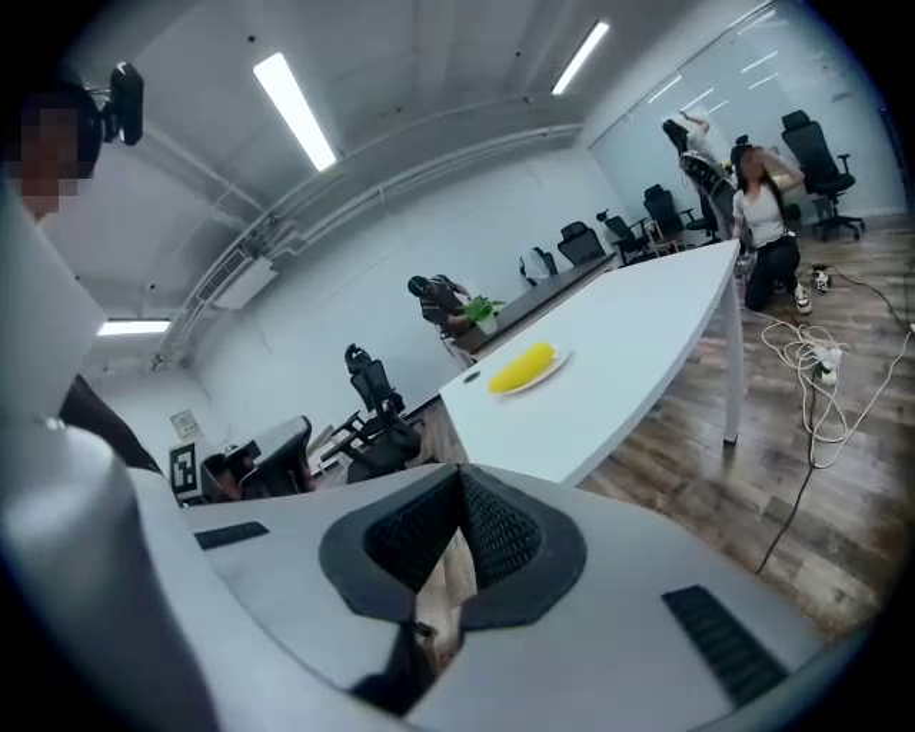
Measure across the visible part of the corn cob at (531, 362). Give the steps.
Real span ≈ 15.8 cm
Edge pixels: (492, 392), (553, 347)
Apparent span = sqrt((553 - 492)^2 + (392 - 347)^2) = 76 px
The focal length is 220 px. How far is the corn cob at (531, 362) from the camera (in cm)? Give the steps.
Distance from the camera = focal length * real span / apparent span = 220 * 15.8 / 76 = 45.7 cm
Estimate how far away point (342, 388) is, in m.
2.919
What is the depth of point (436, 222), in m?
2.827
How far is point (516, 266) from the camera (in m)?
3.035
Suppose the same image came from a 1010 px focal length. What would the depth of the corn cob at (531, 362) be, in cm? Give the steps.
Distance from the camera = focal length * real span / apparent span = 1010 * 15.8 / 76 = 210.0 cm
